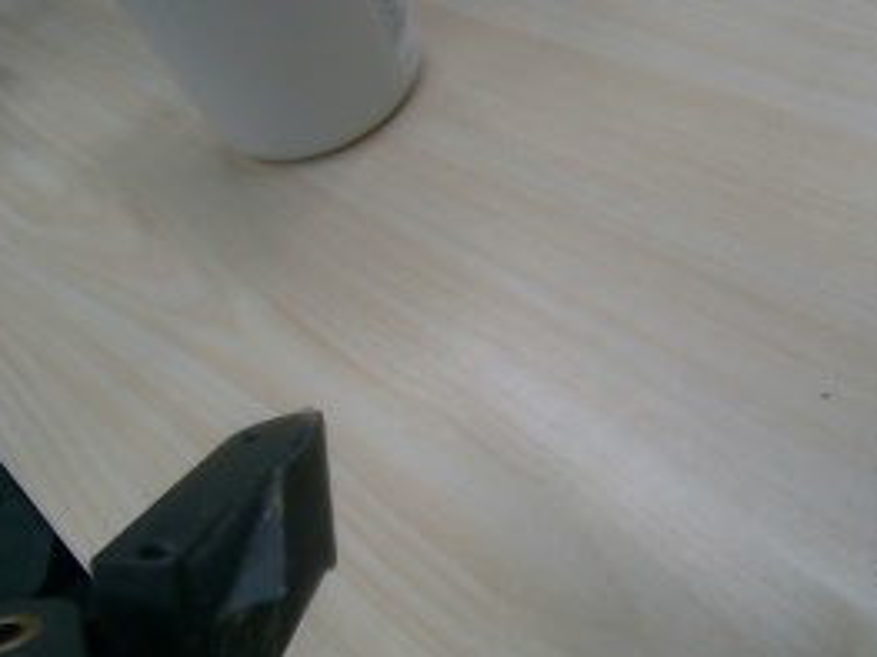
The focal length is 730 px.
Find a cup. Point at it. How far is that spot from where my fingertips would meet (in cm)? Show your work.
Where the fingertips would meet: at (596, 442), depth ~ 11.2 cm
Cup: at (291, 65), depth ~ 19.2 cm
Ahead = object depth - fingertip depth = 19.2 - 11.2 = 8.0 cm
Right of the fingertips ~ -7.5 cm
Down from the fingertips ~ -9.6 cm
Straight-line distance = sqrt(ahead**2 + right**2 + down**2) = sqrt(8.0**2 + (-7.5)**2 + (-9.6)**2) = 14.6 cm
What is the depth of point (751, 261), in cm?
16.7
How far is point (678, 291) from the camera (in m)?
0.17
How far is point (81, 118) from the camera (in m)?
0.26
